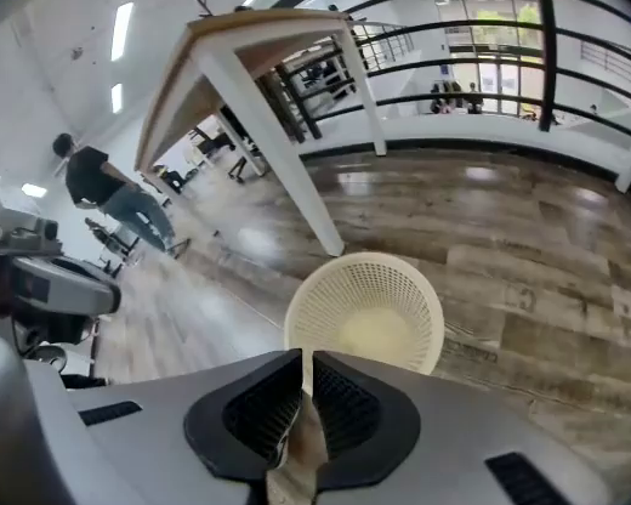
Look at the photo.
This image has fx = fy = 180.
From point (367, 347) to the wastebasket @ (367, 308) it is 0.099m.
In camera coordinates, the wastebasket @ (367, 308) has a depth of 0.446m.
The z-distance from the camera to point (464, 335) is 0.379m.
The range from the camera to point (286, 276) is 0.759m.
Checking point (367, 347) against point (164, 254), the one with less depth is point (367, 347).
